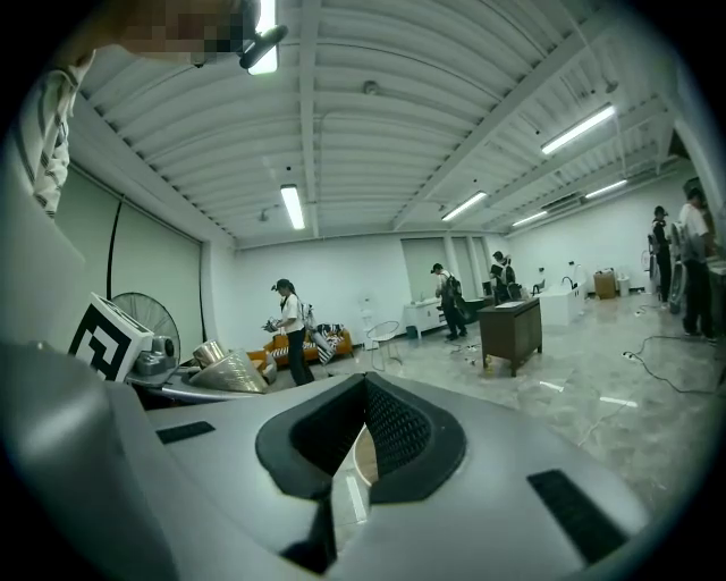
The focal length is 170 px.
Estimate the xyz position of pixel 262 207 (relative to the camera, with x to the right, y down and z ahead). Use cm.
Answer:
(-166.5, -136.6, 242.2)

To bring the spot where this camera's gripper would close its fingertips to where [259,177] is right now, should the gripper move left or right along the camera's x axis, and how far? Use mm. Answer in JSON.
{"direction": "left", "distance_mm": 1346}

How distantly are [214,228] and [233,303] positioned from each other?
1.496 metres

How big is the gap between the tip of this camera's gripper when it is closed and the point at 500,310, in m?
2.116

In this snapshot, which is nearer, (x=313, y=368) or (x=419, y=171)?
(x=419, y=171)

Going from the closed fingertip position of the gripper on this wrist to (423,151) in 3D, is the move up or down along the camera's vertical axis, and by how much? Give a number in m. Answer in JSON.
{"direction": "up", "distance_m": 1.859}

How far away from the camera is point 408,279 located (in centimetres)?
434.2

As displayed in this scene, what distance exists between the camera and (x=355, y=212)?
3.296 metres

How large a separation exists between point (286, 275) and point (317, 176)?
88.23 inches

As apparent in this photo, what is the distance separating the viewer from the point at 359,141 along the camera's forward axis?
157.6 cm

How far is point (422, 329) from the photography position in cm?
372.7

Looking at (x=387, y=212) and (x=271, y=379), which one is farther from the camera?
(x=387, y=212)

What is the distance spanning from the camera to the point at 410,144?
5.529 ft

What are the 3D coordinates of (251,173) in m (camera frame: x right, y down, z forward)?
(-1.397, -1.453, 1.658)

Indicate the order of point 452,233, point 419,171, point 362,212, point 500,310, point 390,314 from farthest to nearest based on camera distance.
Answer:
point 452,233 → point 390,314 → point 362,212 → point 419,171 → point 500,310

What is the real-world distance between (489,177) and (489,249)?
10.410 feet

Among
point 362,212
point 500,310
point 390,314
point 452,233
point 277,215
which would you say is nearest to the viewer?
point 500,310

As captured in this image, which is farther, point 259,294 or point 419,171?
point 259,294

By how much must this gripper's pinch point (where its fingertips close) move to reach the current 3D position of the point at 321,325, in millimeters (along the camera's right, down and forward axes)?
(-881, 677, 3388)

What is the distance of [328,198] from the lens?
261.0cm

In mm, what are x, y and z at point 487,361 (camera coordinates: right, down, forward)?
(1436, 831, 1671)

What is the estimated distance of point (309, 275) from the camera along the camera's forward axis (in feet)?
12.168

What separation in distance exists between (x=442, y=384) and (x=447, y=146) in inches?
115.99

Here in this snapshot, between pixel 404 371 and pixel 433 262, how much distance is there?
3348mm

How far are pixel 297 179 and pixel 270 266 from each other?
214.1 cm

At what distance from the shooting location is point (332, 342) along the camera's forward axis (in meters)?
3.179

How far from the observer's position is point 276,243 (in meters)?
3.451
